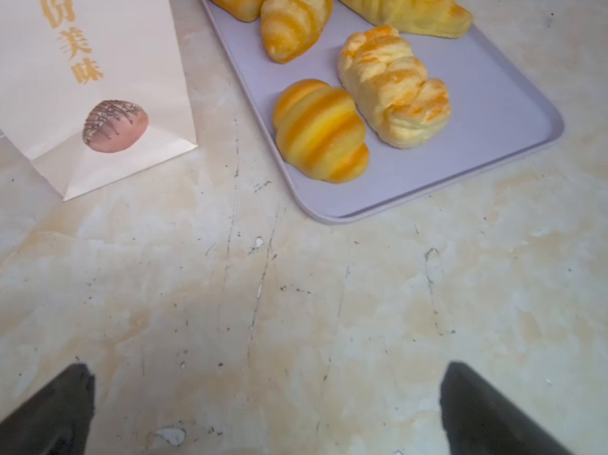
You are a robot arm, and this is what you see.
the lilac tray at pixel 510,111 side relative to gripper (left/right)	right
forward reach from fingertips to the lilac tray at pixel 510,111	268 millimetres
